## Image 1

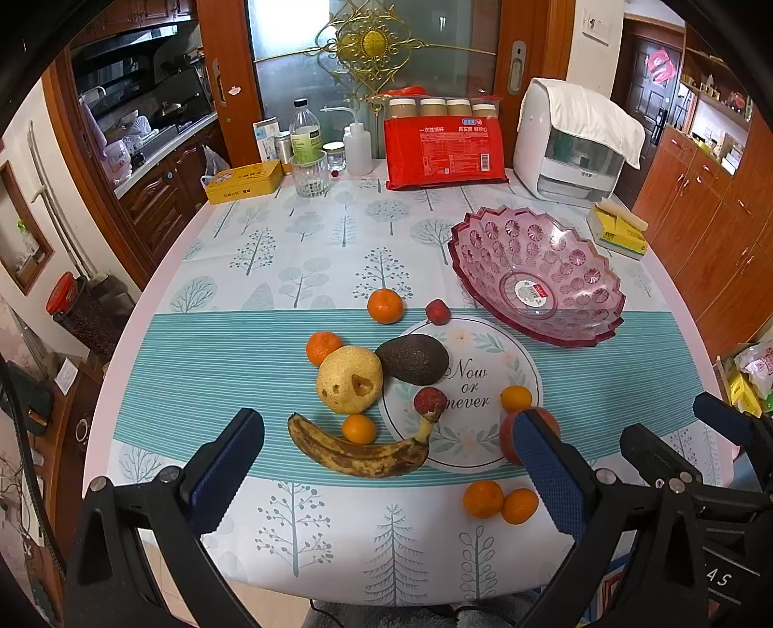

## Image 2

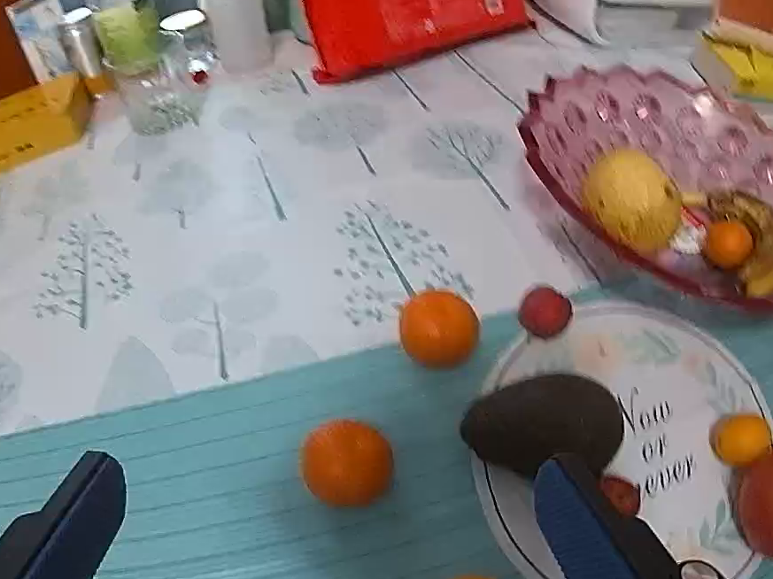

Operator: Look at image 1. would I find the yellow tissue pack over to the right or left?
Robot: Right.
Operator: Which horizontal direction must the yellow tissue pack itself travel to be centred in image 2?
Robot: Right.
